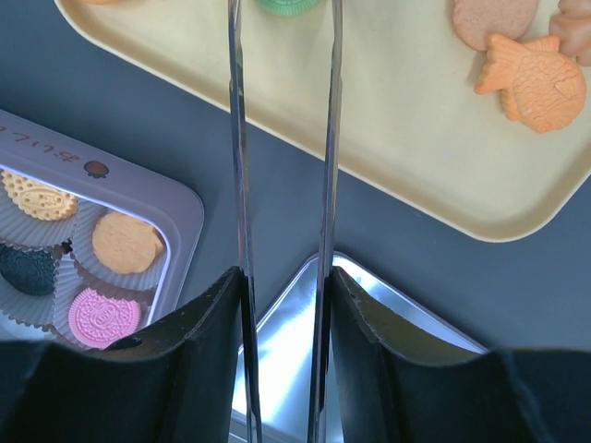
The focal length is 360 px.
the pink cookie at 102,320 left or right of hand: Left.
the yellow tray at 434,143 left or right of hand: Right.
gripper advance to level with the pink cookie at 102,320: 2.6 centimeters.
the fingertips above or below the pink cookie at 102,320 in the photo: Above.
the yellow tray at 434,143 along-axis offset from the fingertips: 9.1 centimeters.
